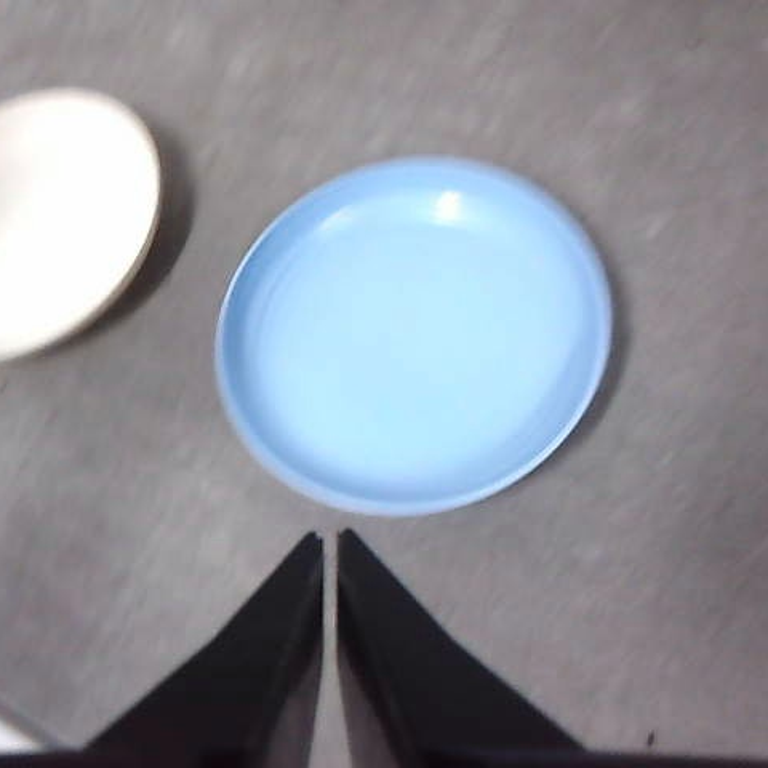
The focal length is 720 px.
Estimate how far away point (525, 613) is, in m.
0.33
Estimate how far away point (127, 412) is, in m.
0.42
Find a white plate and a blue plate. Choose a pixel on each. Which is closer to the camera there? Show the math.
White plate: pixel (23, 224), depth ≈ 48.5 cm
Blue plate: pixel (415, 327), depth ≈ 38.9 cm
Depths: 38.9 < 48.5
Answer: blue plate
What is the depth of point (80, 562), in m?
0.39
